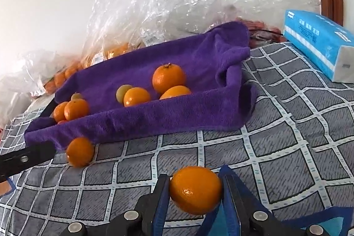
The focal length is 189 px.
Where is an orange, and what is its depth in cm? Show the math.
Location: (195, 190)
Opposite edges: (169, 186), (221, 194)
Size in the image = √((221 − 169)² + (194 − 186)²) = 53 px
Real size ≈ 3.1 cm
Depth = focal length × real size ÷ size in the image = 189 × 3.1 ÷ 53 = 11.1 cm
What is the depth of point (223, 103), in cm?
17.0
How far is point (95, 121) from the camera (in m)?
0.190
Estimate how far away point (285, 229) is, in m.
0.071
